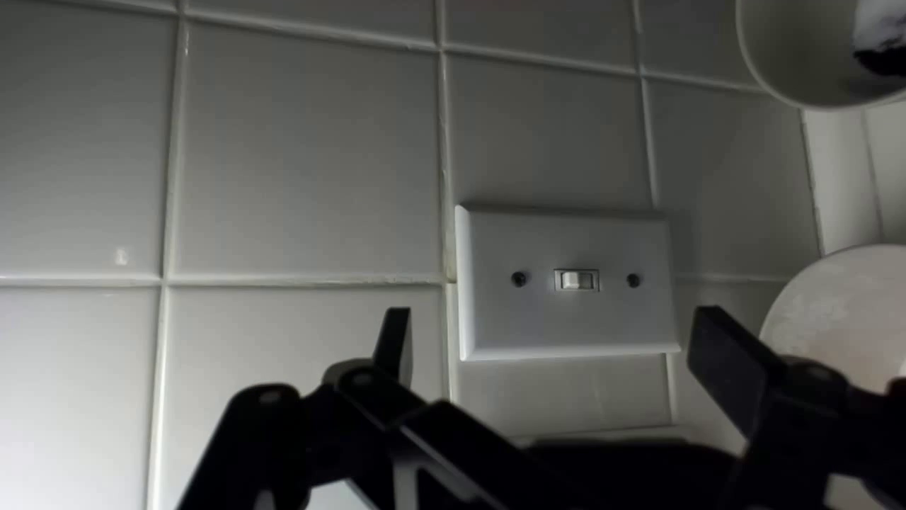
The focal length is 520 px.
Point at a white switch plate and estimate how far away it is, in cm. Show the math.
Pixel: (529, 321)
Endpoints: (565, 214), (569, 356)
Size in pixels = √((569 − 565)² + (356 − 214)²) = 142 px
True size ≈ 6.7 cm
Depth = focal length × true size / size in pixels = 520 × 6.7 / 142 = 24.5 cm
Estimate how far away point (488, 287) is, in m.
0.230
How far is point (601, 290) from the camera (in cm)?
24.7
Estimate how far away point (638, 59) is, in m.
0.282
